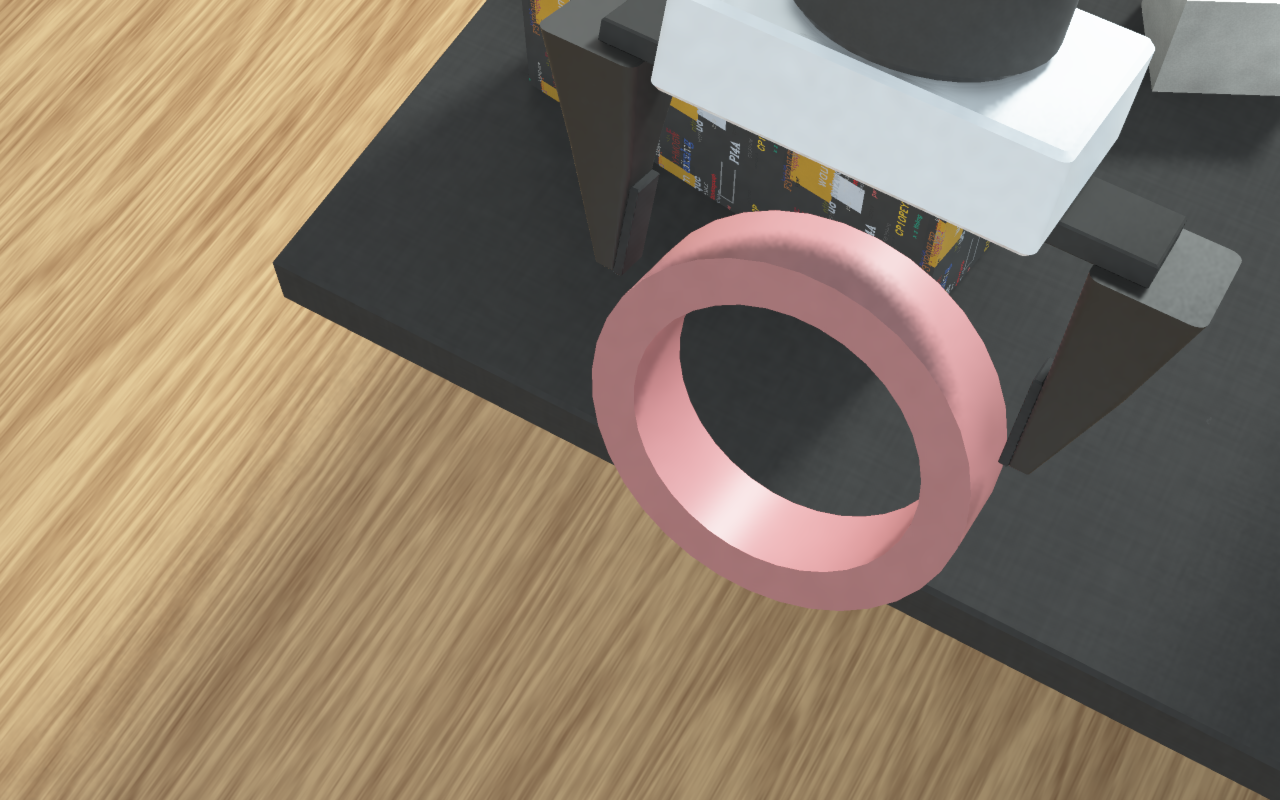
Q1. Distance from camera: which is greater, point 1104,786 or point 1144,15?
A1. Point 1104,786.

Q2. Tell me the distance from the viewpoint to point 1193,406. Report lengths in cm. Roughly is fine.
A2. 67 cm.

Q3. How far does the camera sit from point 816,195 in cm? Roughly is fine.
A3. 67 cm.

Q4. Could you estimate how far point 926,145 is from the camera in cm? Roughly is fine.
A4. 33 cm.

